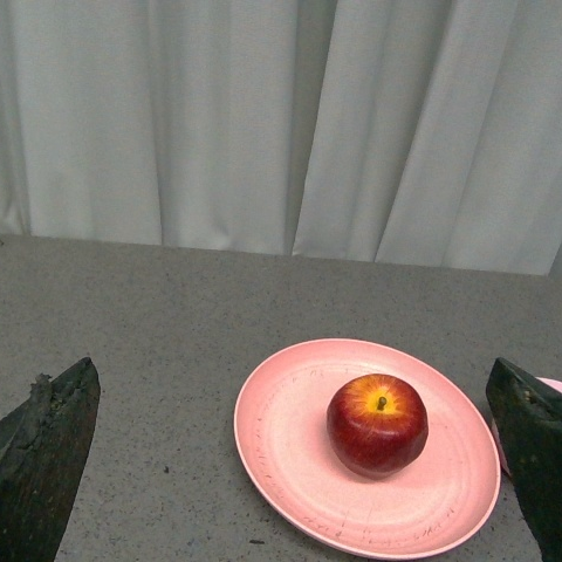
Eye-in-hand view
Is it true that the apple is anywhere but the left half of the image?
yes
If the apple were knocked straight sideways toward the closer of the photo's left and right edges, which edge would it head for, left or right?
right
